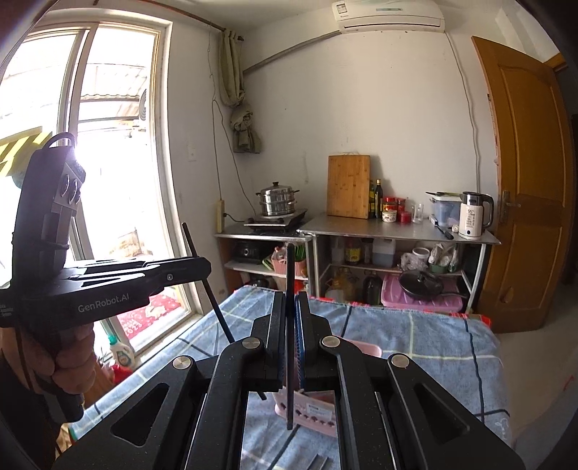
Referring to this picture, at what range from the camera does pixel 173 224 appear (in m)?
1.314

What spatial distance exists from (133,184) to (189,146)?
237.3 centimetres

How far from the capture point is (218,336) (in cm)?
50.2

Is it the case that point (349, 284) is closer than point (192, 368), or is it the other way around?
point (192, 368)

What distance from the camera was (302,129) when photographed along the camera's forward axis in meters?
1.523

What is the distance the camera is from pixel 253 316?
0.580 m

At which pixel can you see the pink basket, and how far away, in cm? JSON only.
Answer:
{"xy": [318, 415], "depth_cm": 24.3}

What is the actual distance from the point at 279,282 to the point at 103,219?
298.1 centimetres

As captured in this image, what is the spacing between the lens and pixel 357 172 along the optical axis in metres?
1.410

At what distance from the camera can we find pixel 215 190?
1510 mm

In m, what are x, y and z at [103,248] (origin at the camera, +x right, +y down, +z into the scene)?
(-3.018, 0.094, 2.732)

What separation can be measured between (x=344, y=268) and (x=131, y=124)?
126.03 inches

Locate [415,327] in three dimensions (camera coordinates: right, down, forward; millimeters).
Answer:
(307, 202, 442)

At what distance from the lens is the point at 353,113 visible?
52.14 inches

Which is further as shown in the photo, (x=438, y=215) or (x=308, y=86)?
(x=308, y=86)

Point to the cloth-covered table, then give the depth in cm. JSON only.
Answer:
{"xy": [415, 336], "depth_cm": 42.0}

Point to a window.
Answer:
(108, 144)

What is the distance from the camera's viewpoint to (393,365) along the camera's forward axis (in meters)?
0.060

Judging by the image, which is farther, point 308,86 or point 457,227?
point 308,86

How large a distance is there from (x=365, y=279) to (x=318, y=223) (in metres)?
0.579
